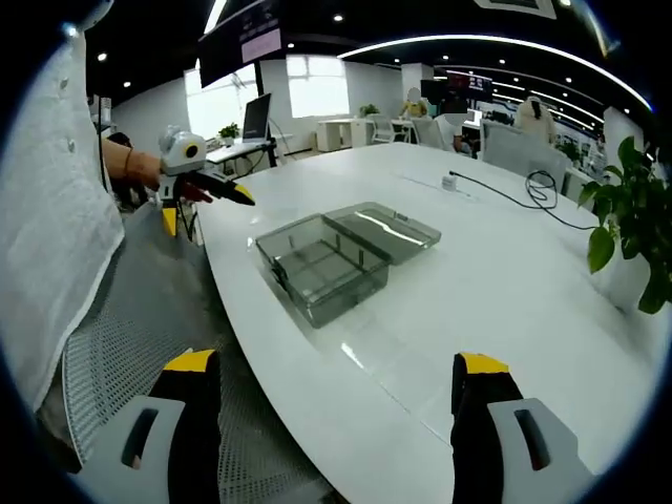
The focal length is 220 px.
(1) Between the point at (287,299) and the point at (246,95), what's the distance? In inches, please. Number only.
Solution: 207.5
(2) Would the point at (420,168) be farther from the viewpoint than the point at (356,182)?
Solution: Yes
(3) closer one? the box at (320,268) / the point at (411,127)
Solution: box at (320,268)
(4) how far away is the point at (390,69) from the camera in this shot
In inches, please. Number only.
Solution: 188.1
